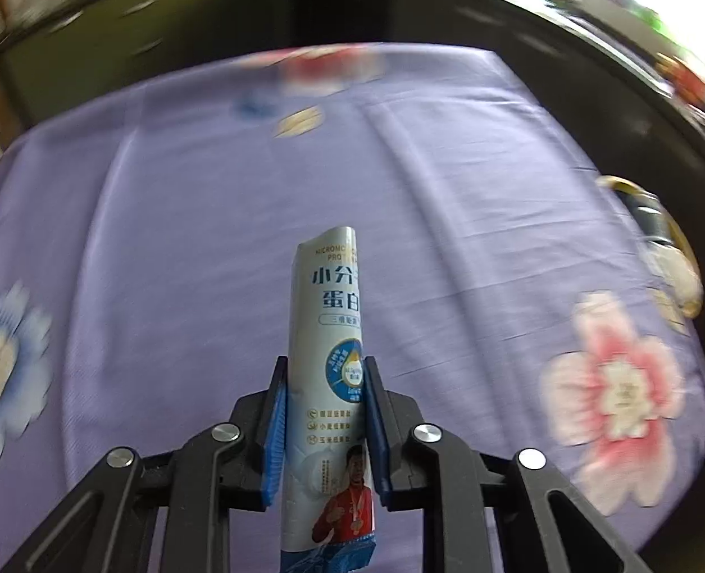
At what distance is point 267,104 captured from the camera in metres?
0.30

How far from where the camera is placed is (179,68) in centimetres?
128.6

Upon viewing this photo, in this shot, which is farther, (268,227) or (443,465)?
(268,227)

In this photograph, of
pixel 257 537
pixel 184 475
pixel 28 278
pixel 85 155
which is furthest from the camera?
pixel 85 155

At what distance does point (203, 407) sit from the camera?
158mm

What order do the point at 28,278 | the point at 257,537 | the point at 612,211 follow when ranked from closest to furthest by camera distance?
the point at 257,537 < the point at 28,278 < the point at 612,211

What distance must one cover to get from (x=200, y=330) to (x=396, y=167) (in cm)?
18.7

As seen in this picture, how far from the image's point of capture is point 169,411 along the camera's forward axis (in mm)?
154

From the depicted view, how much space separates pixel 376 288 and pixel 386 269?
1.5cm

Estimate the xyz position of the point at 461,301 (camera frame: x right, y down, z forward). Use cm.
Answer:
(6.7, 0.9, 20.5)

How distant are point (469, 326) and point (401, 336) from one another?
0.04 m

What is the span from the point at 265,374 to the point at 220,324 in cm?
3.9

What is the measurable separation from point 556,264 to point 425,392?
0.15 meters

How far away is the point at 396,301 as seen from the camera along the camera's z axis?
0.20m

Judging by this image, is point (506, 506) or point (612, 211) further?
point (612, 211)

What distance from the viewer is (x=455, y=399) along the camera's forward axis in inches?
6.85

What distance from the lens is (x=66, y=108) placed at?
1.02 metres

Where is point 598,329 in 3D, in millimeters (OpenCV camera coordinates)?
(182, 31, 205)

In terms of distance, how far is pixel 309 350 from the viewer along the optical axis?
104 millimetres

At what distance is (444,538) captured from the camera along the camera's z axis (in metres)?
0.05

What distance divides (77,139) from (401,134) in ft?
1.07

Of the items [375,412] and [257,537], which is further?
[257,537]

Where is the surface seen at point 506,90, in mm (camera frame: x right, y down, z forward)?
(202, -246, 357)
